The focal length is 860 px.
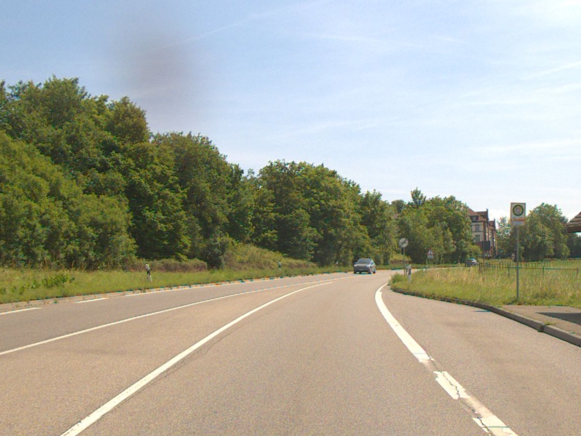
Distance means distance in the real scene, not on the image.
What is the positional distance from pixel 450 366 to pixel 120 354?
17.3ft

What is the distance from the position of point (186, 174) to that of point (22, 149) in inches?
816

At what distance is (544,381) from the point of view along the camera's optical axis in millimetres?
10785

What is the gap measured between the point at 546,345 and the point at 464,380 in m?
5.03

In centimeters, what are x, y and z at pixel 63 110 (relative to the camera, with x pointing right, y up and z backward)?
(-1458, 655, -5578)

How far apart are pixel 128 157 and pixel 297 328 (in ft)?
142

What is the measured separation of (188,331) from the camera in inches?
712

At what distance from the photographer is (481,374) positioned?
11.4 metres

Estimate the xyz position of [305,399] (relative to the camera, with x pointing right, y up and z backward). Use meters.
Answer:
(0.17, -1.91, -9.38)

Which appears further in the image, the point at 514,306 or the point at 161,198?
the point at 161,198

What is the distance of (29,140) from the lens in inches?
1979

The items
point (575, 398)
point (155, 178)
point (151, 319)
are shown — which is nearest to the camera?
point (575, 398)

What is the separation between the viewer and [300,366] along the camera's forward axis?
40.1 ft

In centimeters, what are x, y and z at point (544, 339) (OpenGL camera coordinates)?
(498, -226, -1654)

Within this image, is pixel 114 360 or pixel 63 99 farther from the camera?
pixel 63 99

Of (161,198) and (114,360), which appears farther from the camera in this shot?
(161,198)

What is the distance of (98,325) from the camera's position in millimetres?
19609

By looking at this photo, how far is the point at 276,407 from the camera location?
878cm

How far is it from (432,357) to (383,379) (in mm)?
2620

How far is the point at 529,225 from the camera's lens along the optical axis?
26.4 metres

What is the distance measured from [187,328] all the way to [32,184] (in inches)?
1051

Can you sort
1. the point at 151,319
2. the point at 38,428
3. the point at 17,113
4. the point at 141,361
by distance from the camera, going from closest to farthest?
1. the point at 38,428
2. the point at 141,361
3. the point at 151,319
4. the point at 17,113

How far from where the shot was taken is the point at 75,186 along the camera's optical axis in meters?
48.6
